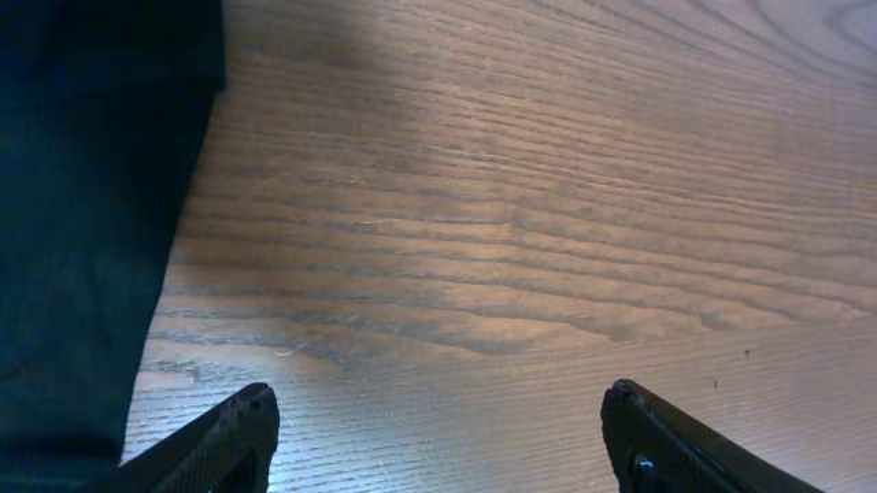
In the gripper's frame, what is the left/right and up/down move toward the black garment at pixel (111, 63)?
12.7 centimeters to the left and 6.1 centimeters up
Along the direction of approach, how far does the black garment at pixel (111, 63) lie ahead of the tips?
11.2 centimeters
